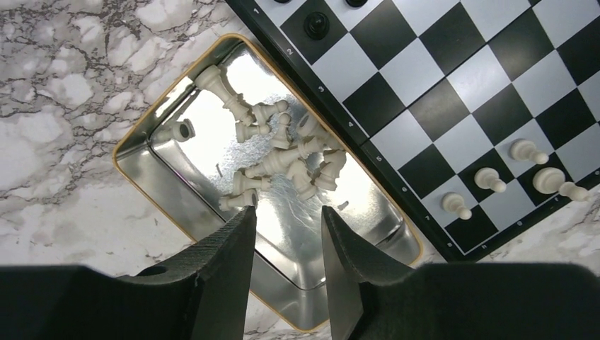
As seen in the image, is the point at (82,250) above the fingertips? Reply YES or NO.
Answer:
NO
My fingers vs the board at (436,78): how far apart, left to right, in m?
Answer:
0.097 meters right
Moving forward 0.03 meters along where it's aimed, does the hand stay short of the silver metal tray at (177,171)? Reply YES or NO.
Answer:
YES
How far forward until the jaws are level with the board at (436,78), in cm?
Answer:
9.7 centimeters
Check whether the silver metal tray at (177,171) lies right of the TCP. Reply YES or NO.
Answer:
NO
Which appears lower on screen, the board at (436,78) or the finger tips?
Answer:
the finger tips
